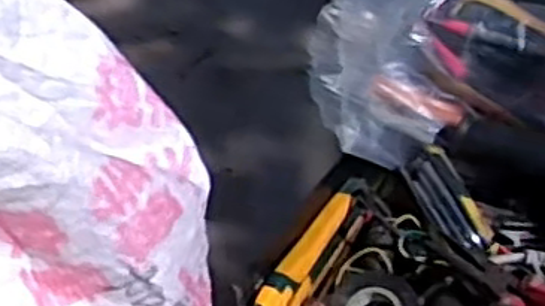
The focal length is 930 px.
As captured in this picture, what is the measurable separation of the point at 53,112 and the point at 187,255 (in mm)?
117

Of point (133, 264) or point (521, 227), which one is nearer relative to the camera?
point (133, 264)

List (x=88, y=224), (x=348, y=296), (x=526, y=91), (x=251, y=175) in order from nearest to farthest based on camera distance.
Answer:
(x=88, y=224) → (x=348, y=296) → (x=526, y=91) → (x=251, y=175)

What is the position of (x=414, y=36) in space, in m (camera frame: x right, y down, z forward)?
(0.108, -0.089, 0.702)

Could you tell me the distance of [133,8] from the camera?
2.34 meters

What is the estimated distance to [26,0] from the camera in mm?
542

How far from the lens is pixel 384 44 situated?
718 mm

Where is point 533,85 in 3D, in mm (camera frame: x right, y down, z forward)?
(199, -51, 699)

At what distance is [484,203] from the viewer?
2.353ft

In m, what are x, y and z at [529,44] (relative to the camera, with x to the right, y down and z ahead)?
(0.193, -0.082, 0.688)

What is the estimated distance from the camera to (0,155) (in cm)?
47.7

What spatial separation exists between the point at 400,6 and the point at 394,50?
3.3 centimetres

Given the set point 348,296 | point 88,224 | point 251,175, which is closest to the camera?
point 88,224

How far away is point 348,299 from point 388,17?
0.23 meters

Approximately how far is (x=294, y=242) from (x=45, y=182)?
7.91 inches

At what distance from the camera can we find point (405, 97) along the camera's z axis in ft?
2.32

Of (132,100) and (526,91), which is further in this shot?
(526,91)

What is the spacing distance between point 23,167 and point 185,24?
1824 mm

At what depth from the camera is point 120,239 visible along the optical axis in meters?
0.53

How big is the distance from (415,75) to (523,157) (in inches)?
4.11

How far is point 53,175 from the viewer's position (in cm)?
49.8

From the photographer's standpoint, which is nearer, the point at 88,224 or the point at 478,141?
the point at 88,224

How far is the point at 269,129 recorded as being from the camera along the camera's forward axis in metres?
1.79
